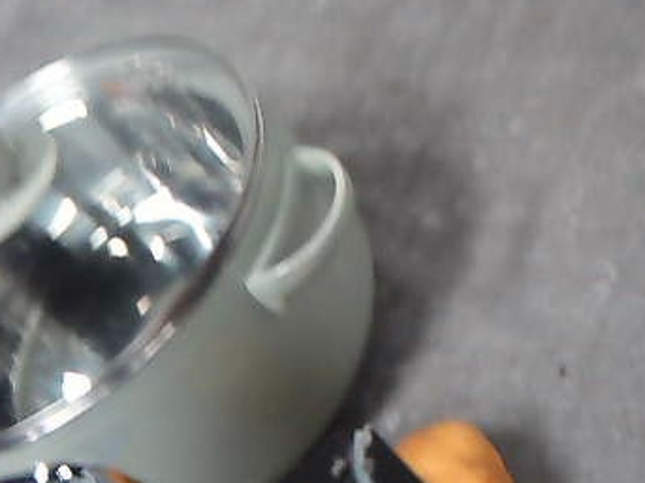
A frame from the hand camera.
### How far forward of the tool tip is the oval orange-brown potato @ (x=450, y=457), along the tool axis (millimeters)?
About 177 mm

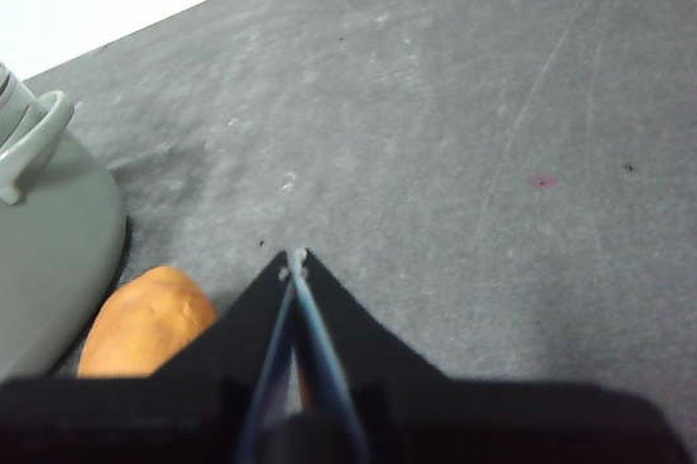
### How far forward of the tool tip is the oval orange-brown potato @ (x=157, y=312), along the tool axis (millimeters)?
About 100 mm

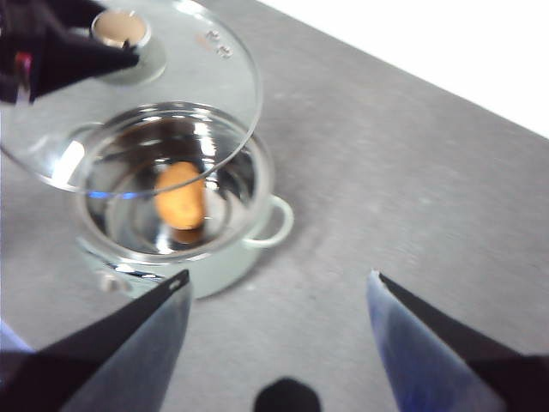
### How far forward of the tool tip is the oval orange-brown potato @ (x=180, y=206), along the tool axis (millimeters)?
About 331 mm

